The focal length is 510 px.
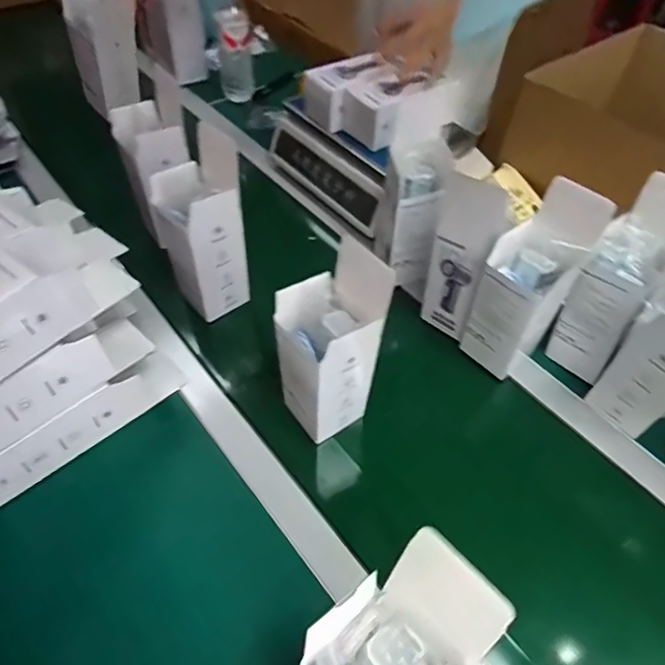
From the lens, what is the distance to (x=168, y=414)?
2.061 feet

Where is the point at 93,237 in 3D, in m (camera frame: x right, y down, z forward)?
(-0.288, -0.115, 0.620)

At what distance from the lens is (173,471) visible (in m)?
0.650

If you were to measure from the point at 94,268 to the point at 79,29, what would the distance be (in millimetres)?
467

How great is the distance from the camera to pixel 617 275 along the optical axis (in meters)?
0.564

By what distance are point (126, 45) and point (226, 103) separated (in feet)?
0.934

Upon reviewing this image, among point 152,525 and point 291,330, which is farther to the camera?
point 152,525

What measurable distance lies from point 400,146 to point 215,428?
0.440 metres

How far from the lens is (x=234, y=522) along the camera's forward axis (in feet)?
2.306

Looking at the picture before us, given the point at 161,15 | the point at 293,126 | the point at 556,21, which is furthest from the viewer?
the point at 556,21

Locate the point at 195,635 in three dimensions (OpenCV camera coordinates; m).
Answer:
(-0.180, 0.397, 0.675)

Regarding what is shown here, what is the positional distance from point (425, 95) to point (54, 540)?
764 mm

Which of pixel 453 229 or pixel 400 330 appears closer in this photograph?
pixel 453 229

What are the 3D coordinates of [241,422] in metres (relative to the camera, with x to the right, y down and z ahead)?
(-0.127, 0.125, 0.715)

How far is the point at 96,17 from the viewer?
0.785 meters

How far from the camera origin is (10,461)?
522 mm

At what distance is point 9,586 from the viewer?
0.576 metres

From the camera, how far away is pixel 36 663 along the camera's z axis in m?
0.596

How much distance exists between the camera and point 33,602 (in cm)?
59.2

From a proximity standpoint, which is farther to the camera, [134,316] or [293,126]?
[293,126]

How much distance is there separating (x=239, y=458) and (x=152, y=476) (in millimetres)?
127

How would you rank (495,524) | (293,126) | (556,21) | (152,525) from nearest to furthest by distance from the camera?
(152,525) < (495,524) < (293,126) < (556,21)

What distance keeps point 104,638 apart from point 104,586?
0.062 metres
